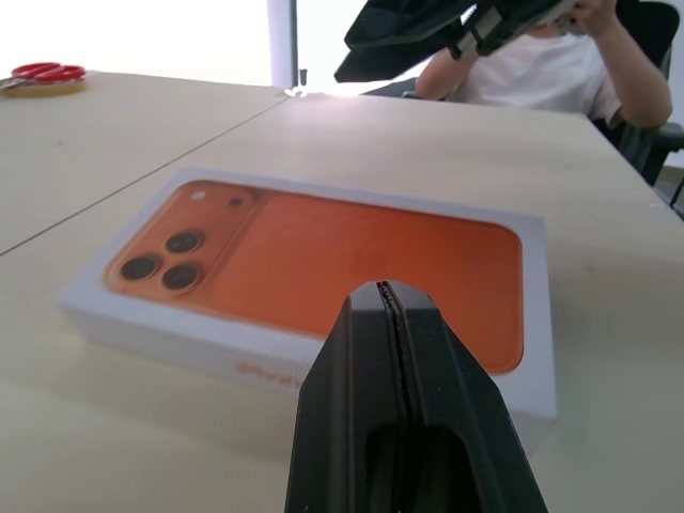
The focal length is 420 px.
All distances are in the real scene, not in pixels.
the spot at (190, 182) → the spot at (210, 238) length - 5 centimeters.
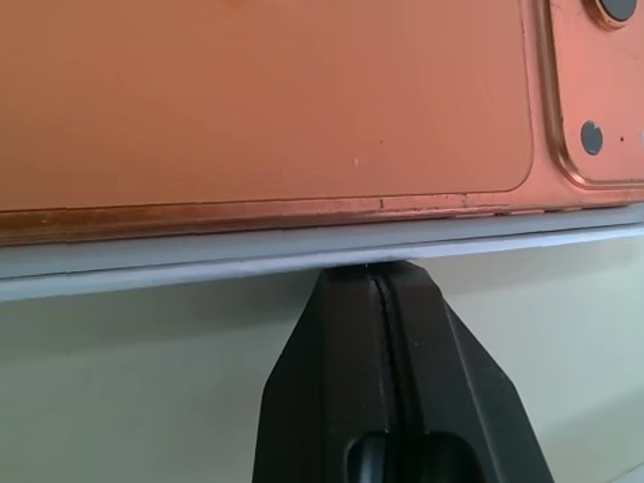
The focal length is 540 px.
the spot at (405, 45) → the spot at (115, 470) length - 9 centimeters.
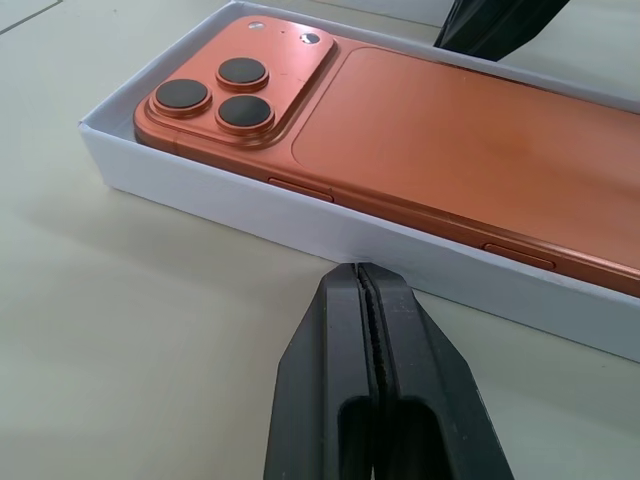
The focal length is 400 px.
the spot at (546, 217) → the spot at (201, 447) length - 9 centimeters.
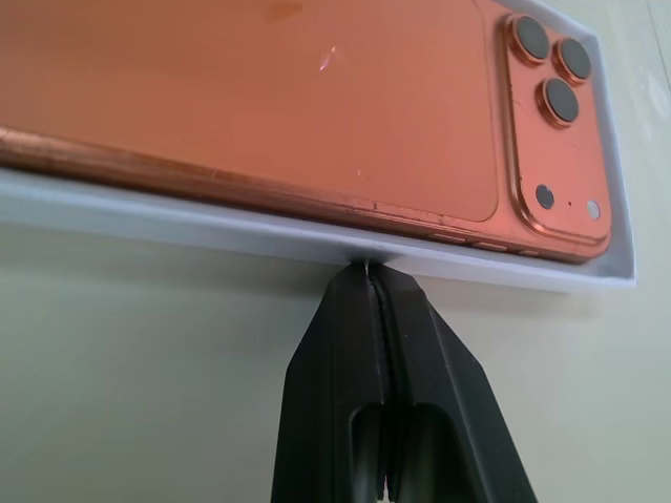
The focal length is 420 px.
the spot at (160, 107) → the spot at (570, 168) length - 11 centimeters.
